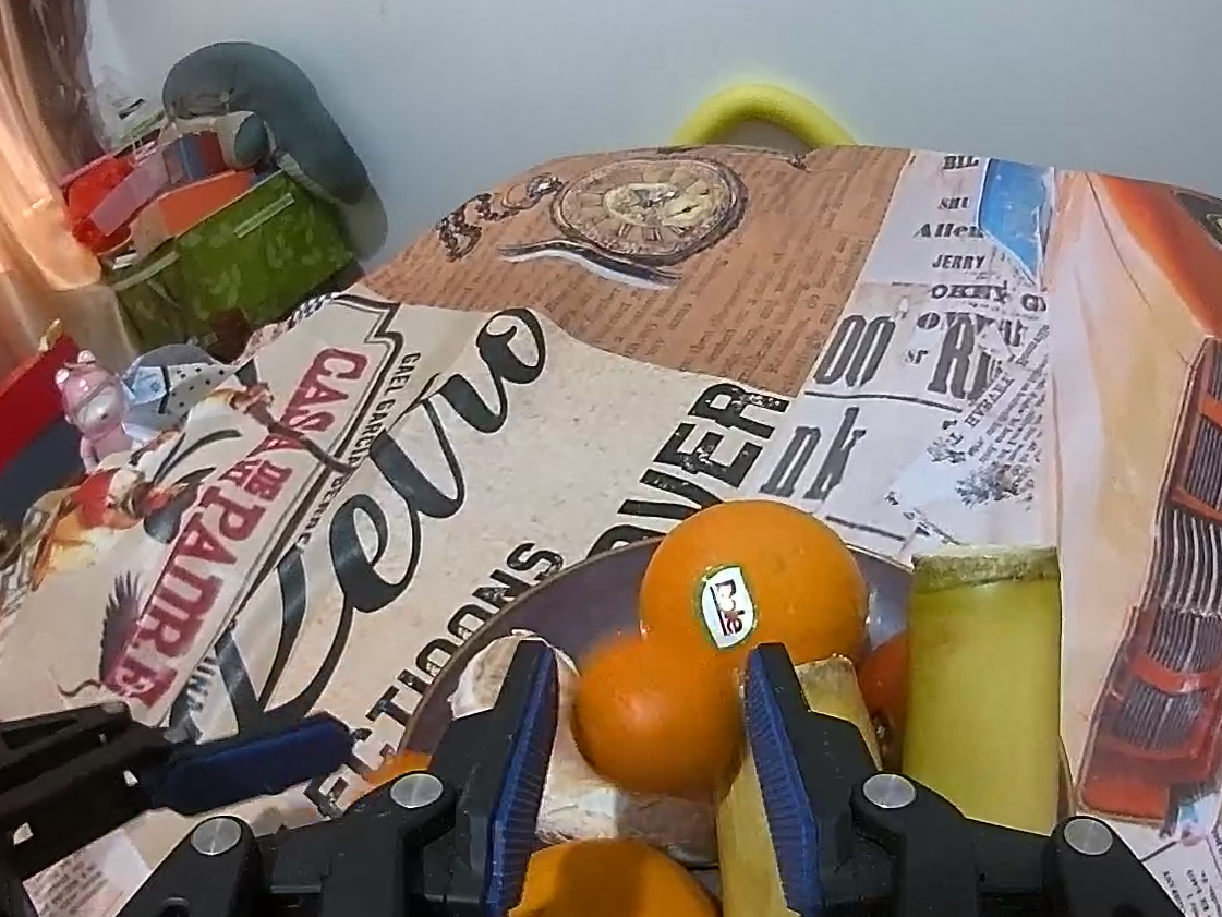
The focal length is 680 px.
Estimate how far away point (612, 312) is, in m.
0.37
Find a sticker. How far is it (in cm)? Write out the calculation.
Pixel: (728, 613)
Edges: (714, 572), (739, 643)
Span in the image = √((739 − 714)² + (643 − 572)²) = 75 px
True span ≈ 1.9 cm
Distance = focal length × true span / span in the image = 680 × 1.9 / 75 = 17.2 cm
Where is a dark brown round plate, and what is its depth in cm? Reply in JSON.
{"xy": [570, 617], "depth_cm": 22.0}
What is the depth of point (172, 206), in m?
1.01
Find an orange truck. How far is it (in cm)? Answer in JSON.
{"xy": [1212, 672], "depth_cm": 15.9}
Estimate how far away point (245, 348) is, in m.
0.93
